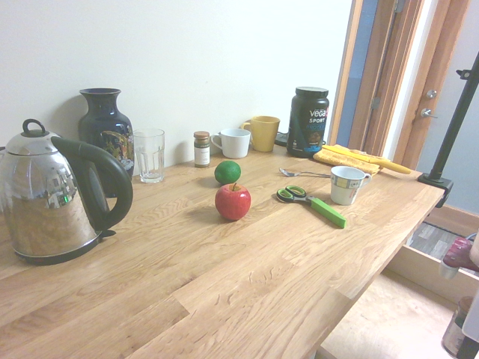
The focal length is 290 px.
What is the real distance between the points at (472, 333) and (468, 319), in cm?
1.9
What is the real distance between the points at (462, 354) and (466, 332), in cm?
12.4
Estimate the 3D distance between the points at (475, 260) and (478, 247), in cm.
2.1
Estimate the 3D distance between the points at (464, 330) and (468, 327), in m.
0.011
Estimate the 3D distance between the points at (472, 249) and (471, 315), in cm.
10.6
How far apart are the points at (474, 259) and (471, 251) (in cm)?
1.8
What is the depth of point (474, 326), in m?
0.397
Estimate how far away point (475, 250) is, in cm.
44.2
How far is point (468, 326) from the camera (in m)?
0.402
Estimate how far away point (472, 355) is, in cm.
47.2
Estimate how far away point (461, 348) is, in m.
0.482
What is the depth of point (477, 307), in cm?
39.3
